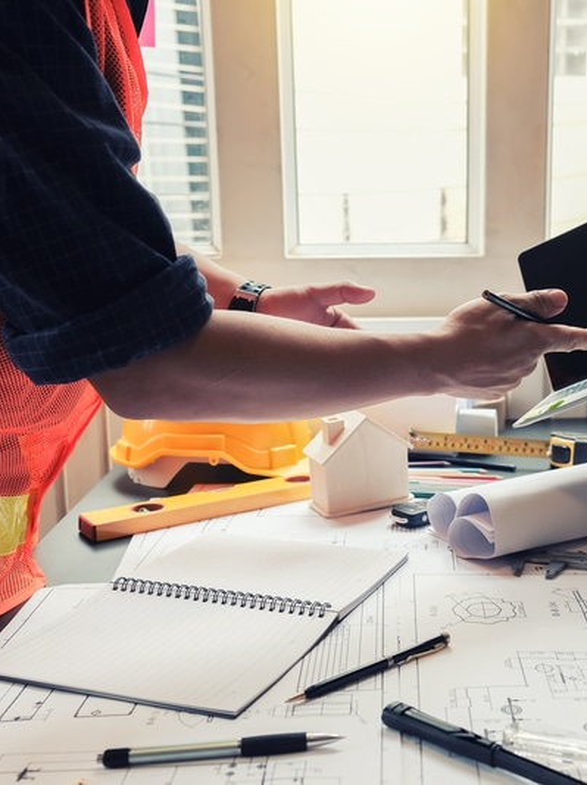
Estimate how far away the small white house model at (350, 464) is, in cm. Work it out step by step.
Opposite edges: (356, 411), (356, 514)
Real span parallel to the image plane ≈ 13.0 cm
Span in the image = 514 − 411 = 103 px
Focal length ≈ 880 px
Distance from the camera = focal length × real span / span in the image = 880 × 13.0 / 103 = 111.1 cm
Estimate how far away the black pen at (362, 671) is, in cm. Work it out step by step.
Opposite edges: (290, 701), (449, 639)
Real span parallel to the image plane ≈ 13.4 cm
Span in the image = √((449 − 290)² + (701 − 639)²) = 171 px
Distance from the camera = focal length × real span / span in the image = 880 × 13.4 / 171 = 69.0 cm
